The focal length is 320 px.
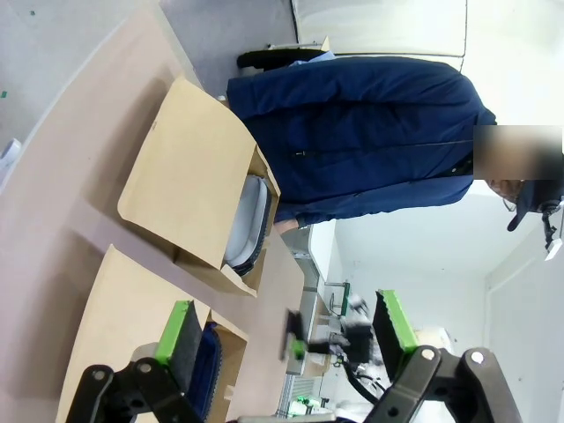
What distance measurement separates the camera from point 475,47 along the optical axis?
2614mm

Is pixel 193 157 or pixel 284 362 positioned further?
pixel 284 362

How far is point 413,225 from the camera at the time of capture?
339.7 centimetres

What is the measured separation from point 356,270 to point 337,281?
158.7 centimetres

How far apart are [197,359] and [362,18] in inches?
138.79

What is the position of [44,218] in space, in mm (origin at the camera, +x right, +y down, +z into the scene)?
(-248, 2, 269)

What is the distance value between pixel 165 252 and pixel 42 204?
0.227 metres

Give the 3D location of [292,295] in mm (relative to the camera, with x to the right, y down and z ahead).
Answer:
(38, 294, 1158)

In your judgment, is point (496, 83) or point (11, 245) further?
point (496, 83)

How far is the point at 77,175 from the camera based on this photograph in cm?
30.9

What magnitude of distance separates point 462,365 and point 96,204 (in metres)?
0.386

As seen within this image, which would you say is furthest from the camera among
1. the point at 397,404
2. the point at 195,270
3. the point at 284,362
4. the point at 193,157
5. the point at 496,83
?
the point at 496,83

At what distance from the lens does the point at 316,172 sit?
780 millimetres

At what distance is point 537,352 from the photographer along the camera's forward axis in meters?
2.317

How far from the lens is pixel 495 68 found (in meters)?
2.670

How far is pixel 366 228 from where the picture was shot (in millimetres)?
3646

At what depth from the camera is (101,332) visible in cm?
27.9

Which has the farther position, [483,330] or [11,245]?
[483,330]

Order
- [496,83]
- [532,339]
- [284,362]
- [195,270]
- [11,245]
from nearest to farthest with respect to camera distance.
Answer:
1. [11,245]
2. [195,270]
3. [284,362]
4. [532,339]
5. [496,83]

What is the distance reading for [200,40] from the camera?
65.40 inches

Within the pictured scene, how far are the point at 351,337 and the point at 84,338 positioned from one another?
0.533 metres

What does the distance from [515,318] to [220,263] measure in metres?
3.859

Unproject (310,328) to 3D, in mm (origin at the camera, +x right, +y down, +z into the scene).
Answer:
(197, 767, 2094)
